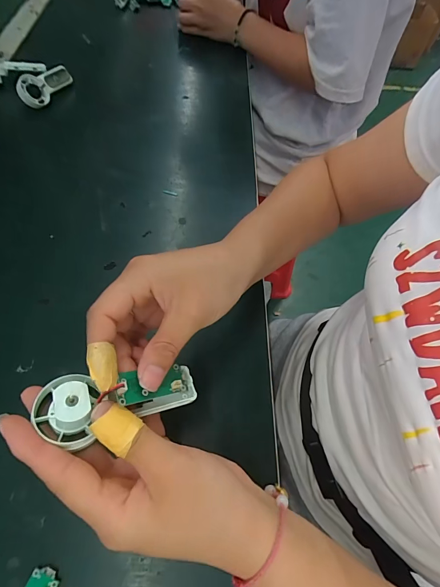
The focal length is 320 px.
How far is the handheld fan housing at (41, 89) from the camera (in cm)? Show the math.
Edges: (16, 92), (73, 79)
Physical span ≈ 8.7 cm
Apparent span = √((73 - 16)² + (92 - 79)²) = 58 px
Depth = focal length · physical span / apparent span = 320 · 8.7 / 58 = 48.0 cm
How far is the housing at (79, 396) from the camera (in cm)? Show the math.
Edges: (35, 430), (186, 366)
Physical span ≈ 9.3 cm
Apparent span = √((186 - 35)² + (430 - 366)²) = 164 px
Depth = focal length · physical span / apparent span = 320 · 9.3 / 164 = 18.1 cm
